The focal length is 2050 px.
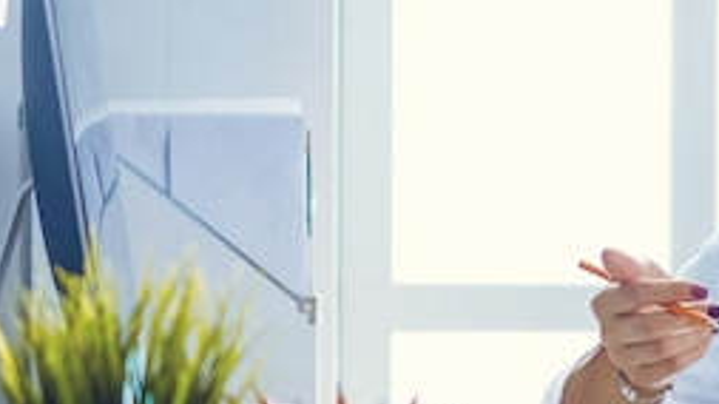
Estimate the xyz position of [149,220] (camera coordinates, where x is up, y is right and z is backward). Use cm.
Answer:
(-2, -22, -214)

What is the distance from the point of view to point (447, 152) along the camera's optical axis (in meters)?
2.58

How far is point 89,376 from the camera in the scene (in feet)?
3.26

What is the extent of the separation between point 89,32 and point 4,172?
0.50 meters

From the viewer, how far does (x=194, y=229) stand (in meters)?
2.12

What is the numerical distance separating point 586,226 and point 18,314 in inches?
63.7

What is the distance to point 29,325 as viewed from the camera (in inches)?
40.3

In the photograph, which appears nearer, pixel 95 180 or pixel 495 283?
pixel 95 180

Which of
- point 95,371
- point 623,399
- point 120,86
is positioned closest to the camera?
point 95,371

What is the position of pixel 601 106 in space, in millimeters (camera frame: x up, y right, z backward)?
(119, 303, -2583)

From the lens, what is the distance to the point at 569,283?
2.59m

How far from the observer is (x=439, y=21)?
2549 millimetres

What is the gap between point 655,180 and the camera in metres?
2.59

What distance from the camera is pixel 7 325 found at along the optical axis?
2070mm

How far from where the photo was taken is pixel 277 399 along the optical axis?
7.29 feet

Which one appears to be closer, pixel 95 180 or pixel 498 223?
pixel 95 180

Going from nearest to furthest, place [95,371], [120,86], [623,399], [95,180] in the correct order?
[95,371], [95,180], [623,399], [120,86]

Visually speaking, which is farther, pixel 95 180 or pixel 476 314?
pixel 476 314

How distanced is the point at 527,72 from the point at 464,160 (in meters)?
0.14

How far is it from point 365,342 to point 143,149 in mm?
617

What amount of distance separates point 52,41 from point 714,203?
56.7 inches

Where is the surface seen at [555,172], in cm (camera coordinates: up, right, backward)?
(4, 25, -260)

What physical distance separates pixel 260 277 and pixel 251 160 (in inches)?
6.1
